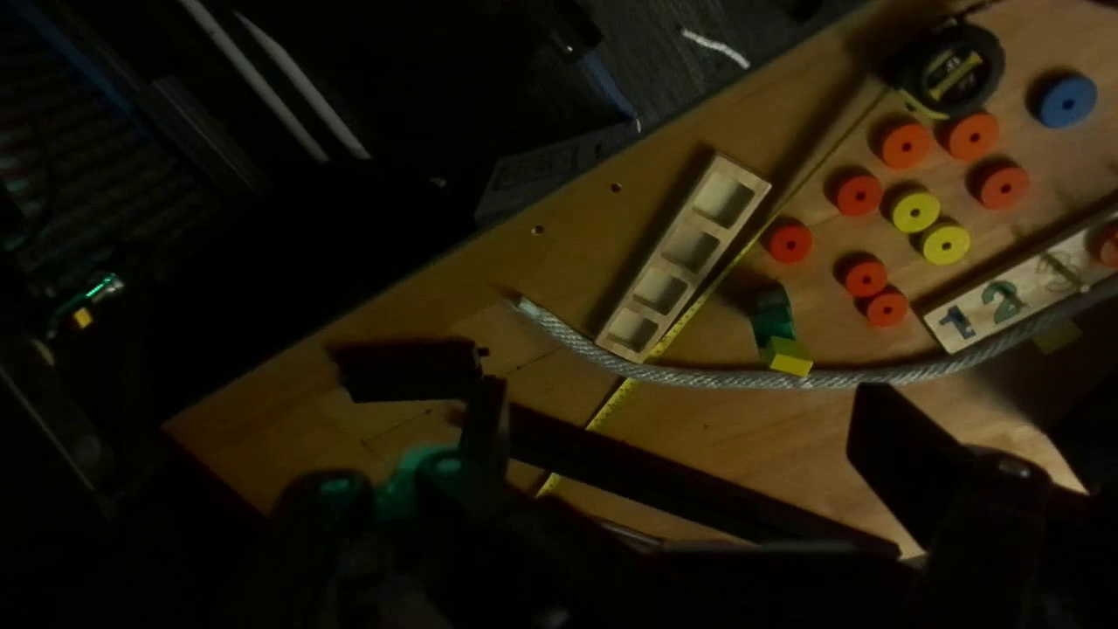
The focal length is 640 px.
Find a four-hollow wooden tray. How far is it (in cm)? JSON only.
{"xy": [675, 271], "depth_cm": 58.8}
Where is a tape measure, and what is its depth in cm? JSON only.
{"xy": [952, 72], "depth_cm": 44.9}
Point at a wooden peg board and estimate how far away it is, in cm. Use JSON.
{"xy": [1026, 291], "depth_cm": 55.1}
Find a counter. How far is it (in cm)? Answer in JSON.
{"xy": [568, 271], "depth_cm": 61.5}
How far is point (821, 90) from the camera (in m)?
0.50
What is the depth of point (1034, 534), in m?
0.09
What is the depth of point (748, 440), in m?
0.71
